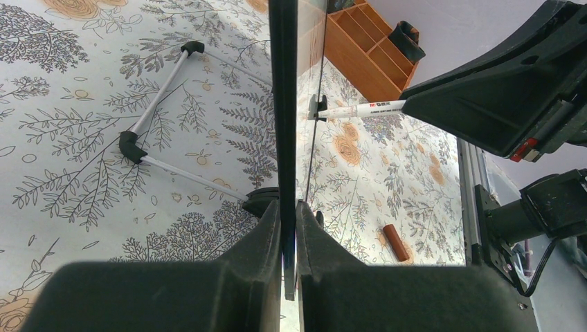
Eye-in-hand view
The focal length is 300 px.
Prompt: Please give distance of point (423, 178) from point (386, 151).
[A] 12.7 centimetres
[B] 8.5 centimetres
Response: [B]

Prompt: What's the distance from my viewpoint to point (386, 151)?
[A] 78.6 centimetres
[B] 44.9 centimetres
Response: [B]

Prompt: When you look at this photo, can you tell me which of the two, point (423, 178) or point (16, 52), is positioned farther away from the camera that took it?
[A] point (423, 178)
[B] point (16, 52)
Response: [A]

